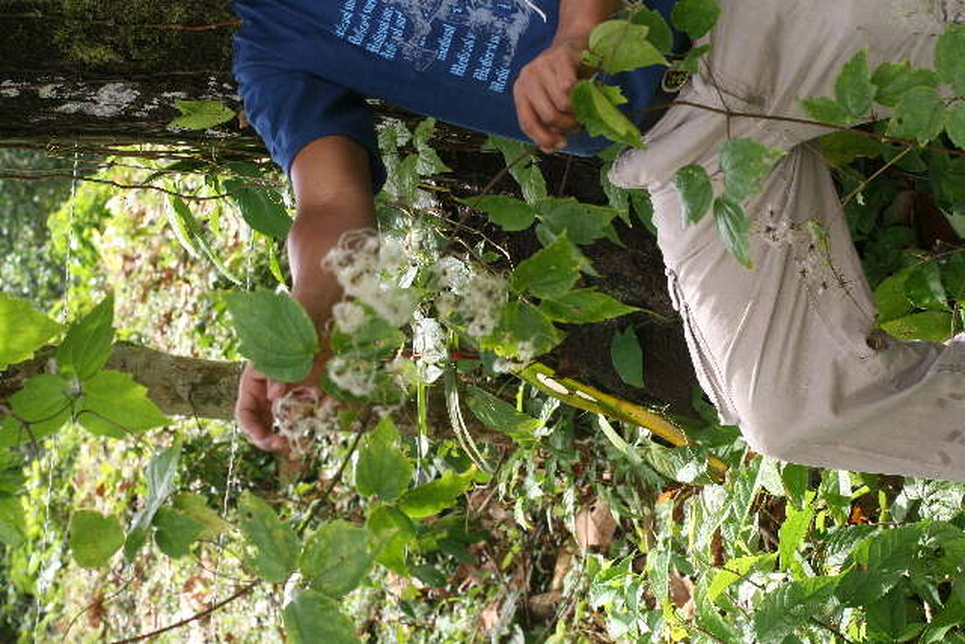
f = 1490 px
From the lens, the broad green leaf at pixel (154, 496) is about 1.324 meters away.
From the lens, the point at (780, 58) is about 1.576 meters away.
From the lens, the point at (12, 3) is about 1.806 meters away.
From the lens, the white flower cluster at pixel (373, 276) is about 1.315 meters away.
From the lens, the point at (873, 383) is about 1.631 meters away.
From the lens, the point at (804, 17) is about 1.548 meters away.
